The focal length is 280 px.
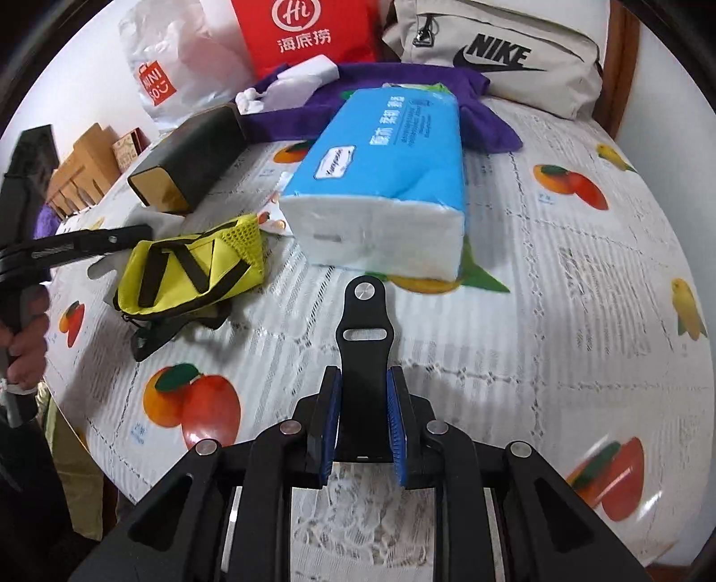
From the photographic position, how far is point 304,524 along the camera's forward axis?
9.4 centimetres

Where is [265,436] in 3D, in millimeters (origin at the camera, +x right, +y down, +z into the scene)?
(-29, 39, 70)

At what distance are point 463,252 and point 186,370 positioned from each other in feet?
0.603

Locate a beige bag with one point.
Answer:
(505,58)

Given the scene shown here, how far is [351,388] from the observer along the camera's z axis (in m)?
0.117

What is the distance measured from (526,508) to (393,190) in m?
0.119

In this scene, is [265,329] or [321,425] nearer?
[321,425]

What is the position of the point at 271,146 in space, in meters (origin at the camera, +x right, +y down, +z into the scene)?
(-0.101, -0.172, 0.253)

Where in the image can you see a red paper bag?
(309, 35)

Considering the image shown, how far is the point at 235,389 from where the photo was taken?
0.132 m

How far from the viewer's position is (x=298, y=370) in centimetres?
13.3

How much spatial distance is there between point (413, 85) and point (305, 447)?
354mm

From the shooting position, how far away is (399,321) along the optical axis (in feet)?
0.459

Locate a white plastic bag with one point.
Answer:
(178, 67)

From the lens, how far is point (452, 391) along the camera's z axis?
0.392 ft

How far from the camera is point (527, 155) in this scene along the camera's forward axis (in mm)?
204

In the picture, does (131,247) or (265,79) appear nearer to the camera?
(131,247)

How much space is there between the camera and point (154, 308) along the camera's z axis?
129 millimetres

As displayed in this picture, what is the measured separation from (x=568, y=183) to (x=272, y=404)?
0.290 metres

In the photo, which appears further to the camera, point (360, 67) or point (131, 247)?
point (360, 67)
